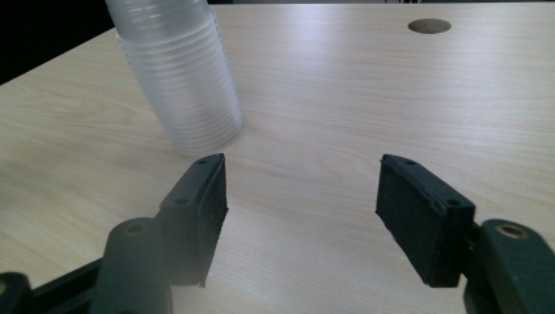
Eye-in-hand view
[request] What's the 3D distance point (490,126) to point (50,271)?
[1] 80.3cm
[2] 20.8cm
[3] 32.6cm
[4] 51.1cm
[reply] [3] 32.6cm
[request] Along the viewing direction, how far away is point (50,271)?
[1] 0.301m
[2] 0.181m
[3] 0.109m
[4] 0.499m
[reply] [2] 0.181m
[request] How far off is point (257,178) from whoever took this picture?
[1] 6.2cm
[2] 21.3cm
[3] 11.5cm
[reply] [2] 21.3cm
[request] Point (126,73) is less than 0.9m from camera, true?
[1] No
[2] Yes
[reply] [2] Yes
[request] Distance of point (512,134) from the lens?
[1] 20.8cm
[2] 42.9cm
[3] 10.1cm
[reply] [1] 20.8cm
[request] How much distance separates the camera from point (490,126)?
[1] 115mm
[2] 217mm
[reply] [2] 217mm
